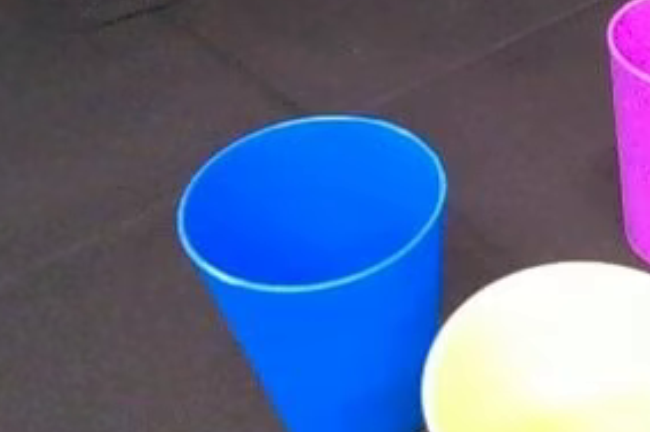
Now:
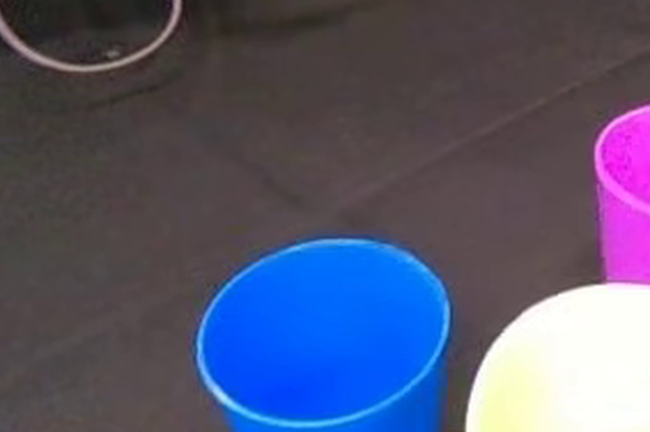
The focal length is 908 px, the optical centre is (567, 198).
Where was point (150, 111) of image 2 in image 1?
[156, 30]
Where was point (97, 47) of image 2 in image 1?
out of view
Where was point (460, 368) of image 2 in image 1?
[471, 271]
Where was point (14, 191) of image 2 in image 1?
[18, 106]
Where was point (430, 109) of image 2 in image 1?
[443, 24]
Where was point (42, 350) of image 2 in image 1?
[41, 255]
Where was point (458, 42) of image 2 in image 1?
out of view
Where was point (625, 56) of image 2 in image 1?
out of view
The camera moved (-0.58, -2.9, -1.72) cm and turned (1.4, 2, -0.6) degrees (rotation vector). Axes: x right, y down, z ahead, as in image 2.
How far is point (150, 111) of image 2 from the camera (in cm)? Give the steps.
Match in image 1: (156, 30)
Lens distortion: small
Corrected for the turn = (156, 30) rotated by (-1.4, -2, 0.6) degrees = (121, 46)
Parallax in y = 46 - 111 = -65 px
Pixels from centre = 46 - 198 = -152 px
Depth = (focal length * move down - pixels from centre * move ahead) / parallax = (908 * (-2.9) - (-152) * (-1.72)) / (-65) = (-2633.2 - 261.44) / (-65) = -2894.64 / (-65) = 44.5 cm
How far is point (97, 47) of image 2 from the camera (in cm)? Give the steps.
Match in image 1: out of view, so can't triangulate
Depth by eye: about 48.1 cm
